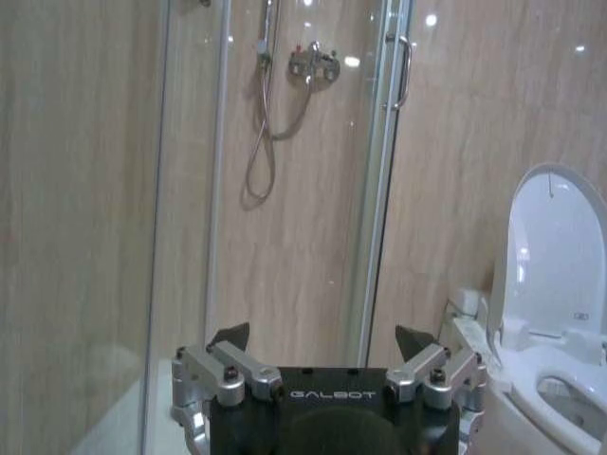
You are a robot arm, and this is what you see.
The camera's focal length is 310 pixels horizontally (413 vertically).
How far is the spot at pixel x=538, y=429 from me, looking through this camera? 0.85 m
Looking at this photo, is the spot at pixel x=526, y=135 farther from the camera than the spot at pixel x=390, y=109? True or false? True
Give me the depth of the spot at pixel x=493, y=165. 1.35 m
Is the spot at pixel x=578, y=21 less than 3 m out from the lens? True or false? True
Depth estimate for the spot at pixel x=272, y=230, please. 1.35 m
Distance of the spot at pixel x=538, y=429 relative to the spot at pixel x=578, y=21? 1.28 m
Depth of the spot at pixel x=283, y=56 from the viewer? 1.31 m
